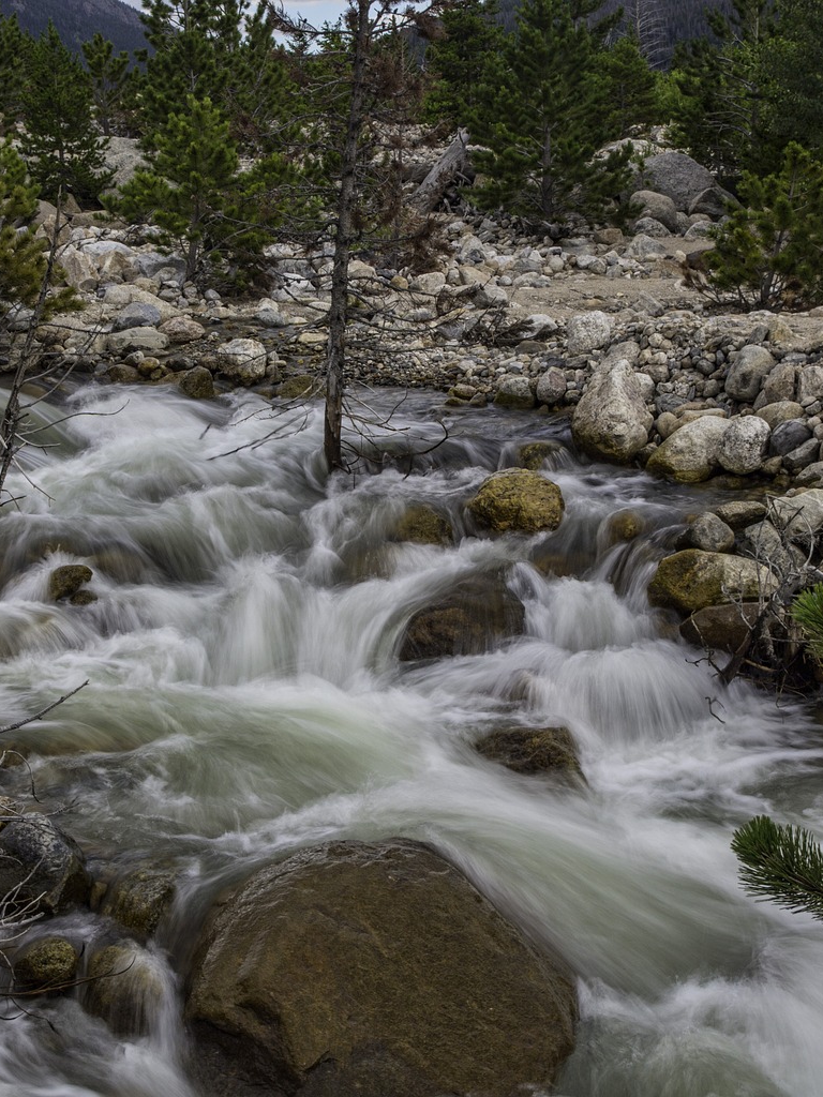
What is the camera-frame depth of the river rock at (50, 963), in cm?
481.6
